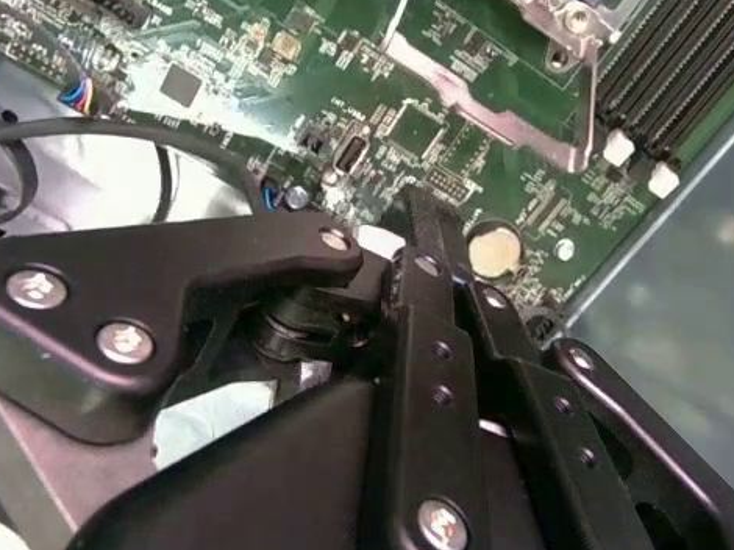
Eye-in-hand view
Input: How far apart are pixel (541,285) and pixel (522,163) in real space, point to point?
[A] 4.1 inches [B] 2.0 inches
Output: [B]
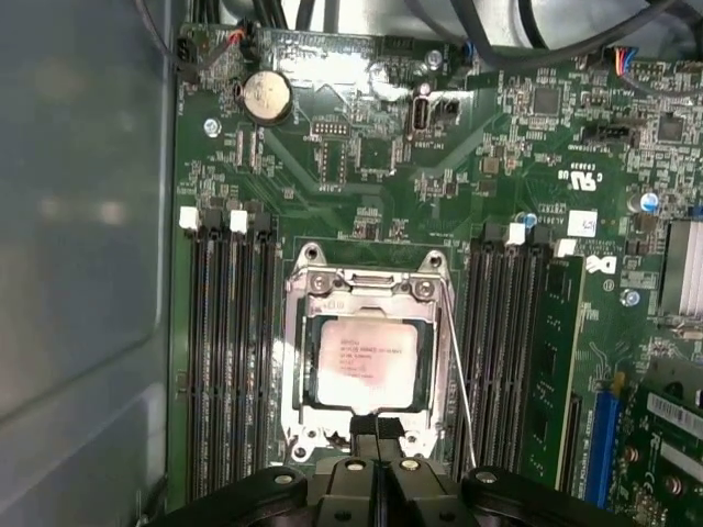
Input: How far apart are pixel (286,381) and pixel (232,195) in real space, point to point?
[A] 5.4 inches [B] 3.5 inches [C] 8.3 inches
Output: [B]
